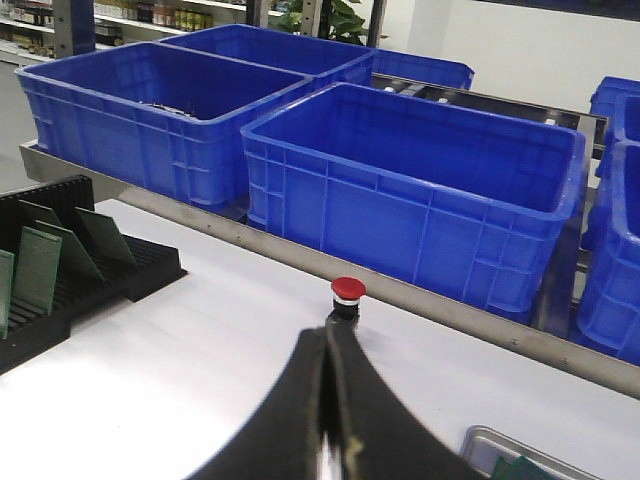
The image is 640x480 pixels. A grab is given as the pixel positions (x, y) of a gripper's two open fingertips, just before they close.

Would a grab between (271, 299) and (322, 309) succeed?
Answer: No

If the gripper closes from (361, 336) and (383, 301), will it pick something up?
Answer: No

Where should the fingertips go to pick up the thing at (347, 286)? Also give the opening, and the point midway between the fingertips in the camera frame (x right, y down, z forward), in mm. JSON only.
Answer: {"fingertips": [[319, 303], [370, 313]], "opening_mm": 59, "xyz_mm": [31, 89, 552]}

